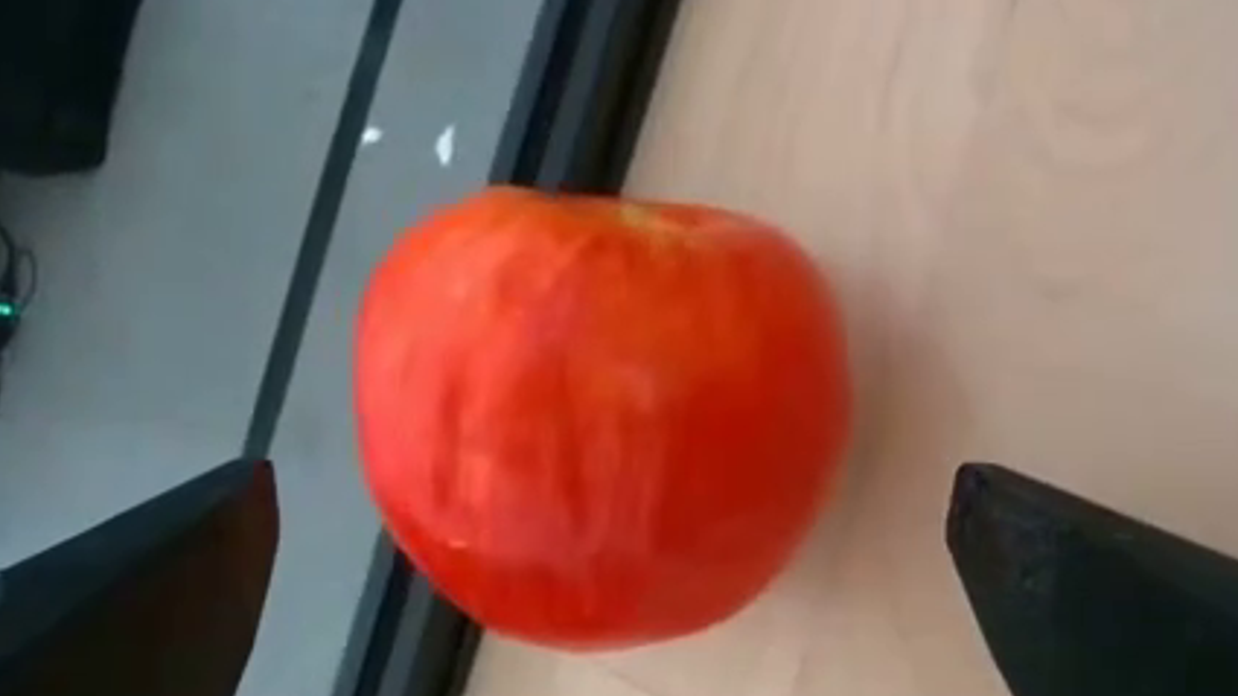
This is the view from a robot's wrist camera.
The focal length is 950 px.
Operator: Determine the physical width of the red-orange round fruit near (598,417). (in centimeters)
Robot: 6.8 cm
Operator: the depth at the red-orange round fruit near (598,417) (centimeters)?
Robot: 11.5 cm
